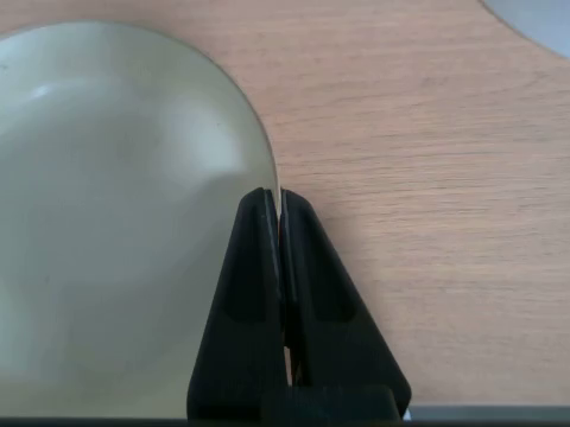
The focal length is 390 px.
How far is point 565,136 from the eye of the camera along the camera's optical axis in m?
0.16

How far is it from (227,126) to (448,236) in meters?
0.10

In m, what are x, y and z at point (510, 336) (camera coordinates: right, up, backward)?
(0.081, -0.045, -0.149)

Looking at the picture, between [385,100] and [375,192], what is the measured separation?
0.132ft

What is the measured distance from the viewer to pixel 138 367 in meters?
0.14

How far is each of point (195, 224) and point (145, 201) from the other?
0.02m

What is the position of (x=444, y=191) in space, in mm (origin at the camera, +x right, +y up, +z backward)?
(61, 9, -157)

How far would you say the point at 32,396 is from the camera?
13.5 cm

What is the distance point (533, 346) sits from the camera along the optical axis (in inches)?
5.83

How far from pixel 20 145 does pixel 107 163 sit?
42 millimetres

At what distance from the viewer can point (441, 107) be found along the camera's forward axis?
0.16 meters

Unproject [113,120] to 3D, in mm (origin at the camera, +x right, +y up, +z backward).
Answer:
(-73, 40, -159)

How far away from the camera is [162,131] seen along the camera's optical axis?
15.7 cm

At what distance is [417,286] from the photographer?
151 millimetres

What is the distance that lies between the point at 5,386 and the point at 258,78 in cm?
15.7

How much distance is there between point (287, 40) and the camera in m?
0.17

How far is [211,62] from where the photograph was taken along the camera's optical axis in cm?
15.4

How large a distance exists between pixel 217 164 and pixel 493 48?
12.6 cm
